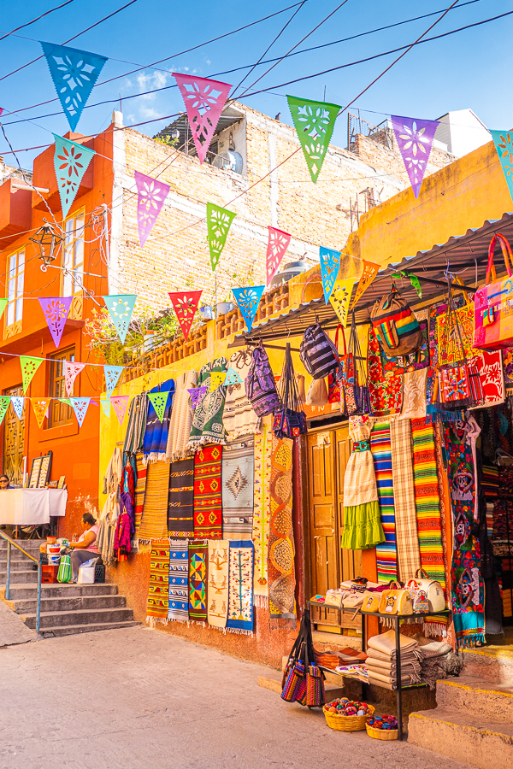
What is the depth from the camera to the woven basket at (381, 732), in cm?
469.9
